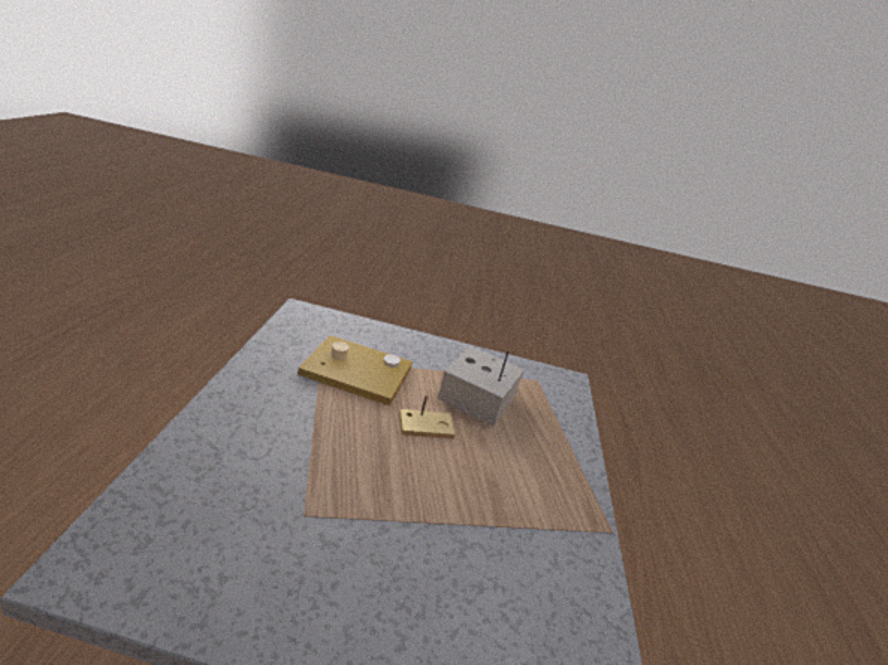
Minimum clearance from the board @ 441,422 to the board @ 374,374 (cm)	2
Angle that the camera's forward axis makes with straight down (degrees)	61
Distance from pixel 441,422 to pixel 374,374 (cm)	15
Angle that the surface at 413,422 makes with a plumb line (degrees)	88
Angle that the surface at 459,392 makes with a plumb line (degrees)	0
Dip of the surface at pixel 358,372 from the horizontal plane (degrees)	0
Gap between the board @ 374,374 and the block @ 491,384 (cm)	7
